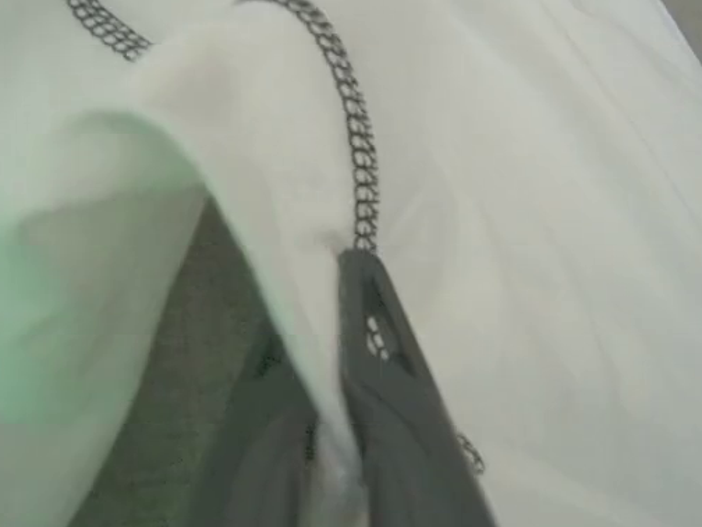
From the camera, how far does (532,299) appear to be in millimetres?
180

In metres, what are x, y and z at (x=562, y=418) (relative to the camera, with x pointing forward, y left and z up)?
(0.171, -0.050, -0.037)

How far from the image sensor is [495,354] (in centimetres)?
16.5

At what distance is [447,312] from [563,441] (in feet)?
0.14

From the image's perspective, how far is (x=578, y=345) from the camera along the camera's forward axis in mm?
183

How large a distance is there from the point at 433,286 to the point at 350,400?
77 millimetres

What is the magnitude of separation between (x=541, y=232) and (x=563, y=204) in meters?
0.02

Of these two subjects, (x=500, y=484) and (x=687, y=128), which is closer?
(x=500, y=484)

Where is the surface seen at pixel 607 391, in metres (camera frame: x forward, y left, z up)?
(0.183, -0.066, -0.033)

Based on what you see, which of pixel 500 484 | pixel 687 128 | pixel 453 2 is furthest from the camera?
pixel 687 128

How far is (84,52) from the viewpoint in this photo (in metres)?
0.13

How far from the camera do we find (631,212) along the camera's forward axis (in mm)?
213

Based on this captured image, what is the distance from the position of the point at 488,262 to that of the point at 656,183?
0.273ft

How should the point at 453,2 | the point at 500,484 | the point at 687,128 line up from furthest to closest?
the point at 687,128 → the point at 453,2 → the point at 500,484

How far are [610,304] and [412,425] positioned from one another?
0.13m

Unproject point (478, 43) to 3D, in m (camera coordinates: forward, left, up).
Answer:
(0.207, -0.039, 0.068)

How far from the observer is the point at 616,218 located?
0.21 m

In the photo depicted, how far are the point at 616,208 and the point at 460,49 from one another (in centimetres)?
6.8

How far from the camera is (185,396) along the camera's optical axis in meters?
0.13

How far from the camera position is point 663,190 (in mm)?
222

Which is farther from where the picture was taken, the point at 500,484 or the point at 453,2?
the point at 453,2

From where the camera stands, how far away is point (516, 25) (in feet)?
0.70
